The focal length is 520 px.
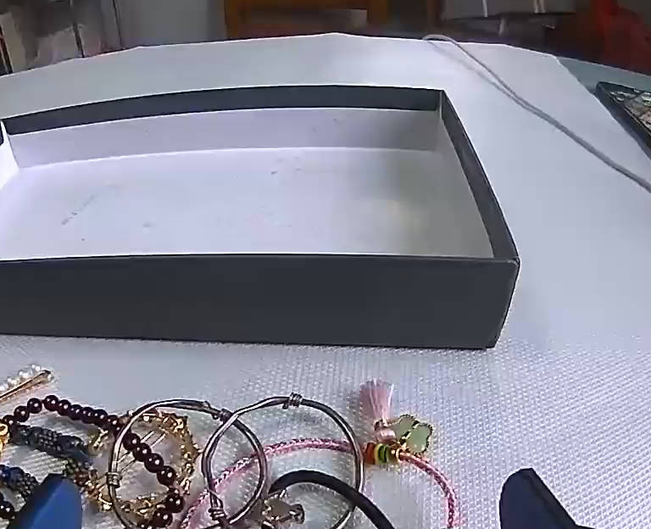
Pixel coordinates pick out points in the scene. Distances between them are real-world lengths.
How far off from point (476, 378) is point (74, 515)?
0.136 m

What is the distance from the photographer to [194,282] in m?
0.169

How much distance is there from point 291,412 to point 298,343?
0.029 meters

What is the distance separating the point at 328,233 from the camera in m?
0.240

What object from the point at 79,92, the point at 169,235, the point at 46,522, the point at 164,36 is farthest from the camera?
the point at 164,36

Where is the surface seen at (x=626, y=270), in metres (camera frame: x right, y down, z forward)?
(0.147, -0.001, 0.224)

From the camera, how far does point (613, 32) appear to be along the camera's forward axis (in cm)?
90.2

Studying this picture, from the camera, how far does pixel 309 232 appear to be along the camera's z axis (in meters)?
0.240

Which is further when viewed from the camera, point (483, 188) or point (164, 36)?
point (164, 36)

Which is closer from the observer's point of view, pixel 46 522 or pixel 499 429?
pixel 46 522

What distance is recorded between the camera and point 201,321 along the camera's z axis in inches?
7.11

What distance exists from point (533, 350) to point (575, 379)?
0.066ft

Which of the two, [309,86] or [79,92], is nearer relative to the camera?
[309,86]

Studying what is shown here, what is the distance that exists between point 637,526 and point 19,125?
15.57 inches

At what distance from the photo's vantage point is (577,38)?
3.193 feet

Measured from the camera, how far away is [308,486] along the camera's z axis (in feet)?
0.467

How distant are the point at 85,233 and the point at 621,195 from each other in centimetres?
30.7

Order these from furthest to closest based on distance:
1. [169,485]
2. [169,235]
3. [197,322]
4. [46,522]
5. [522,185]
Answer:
[522,185] > [169,235] > [197,322] > [169,485] > [46,522]

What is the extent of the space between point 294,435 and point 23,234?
0.196m

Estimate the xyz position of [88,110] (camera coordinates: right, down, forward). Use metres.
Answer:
(-0.149, -0.103, 0.301)

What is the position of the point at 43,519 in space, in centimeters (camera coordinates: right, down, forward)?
(-5.3, 4.7, 7.9)

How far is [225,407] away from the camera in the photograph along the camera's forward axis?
166 mm

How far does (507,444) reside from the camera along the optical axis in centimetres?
15.3
